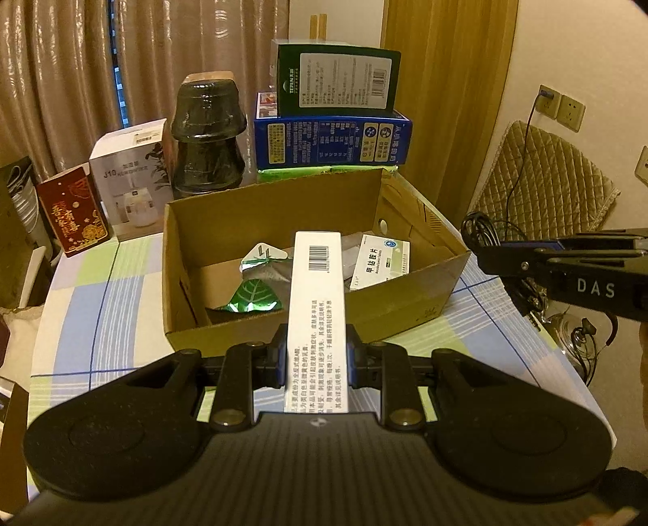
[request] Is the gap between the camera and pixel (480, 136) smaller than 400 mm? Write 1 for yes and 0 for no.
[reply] 0
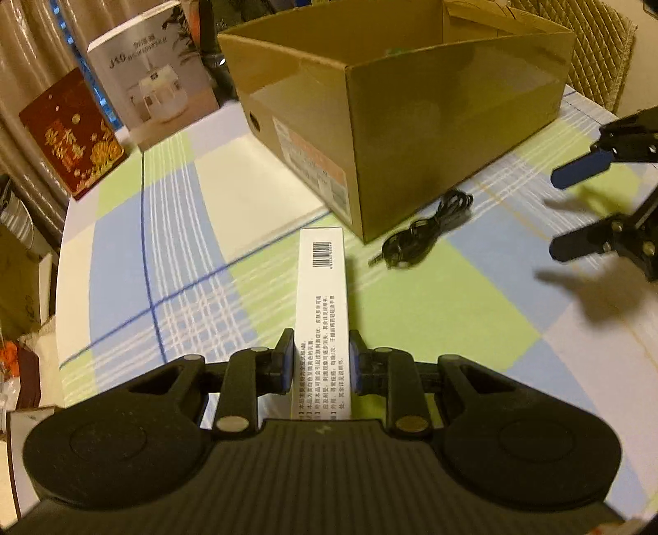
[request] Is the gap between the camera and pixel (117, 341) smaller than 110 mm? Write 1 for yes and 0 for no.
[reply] 0
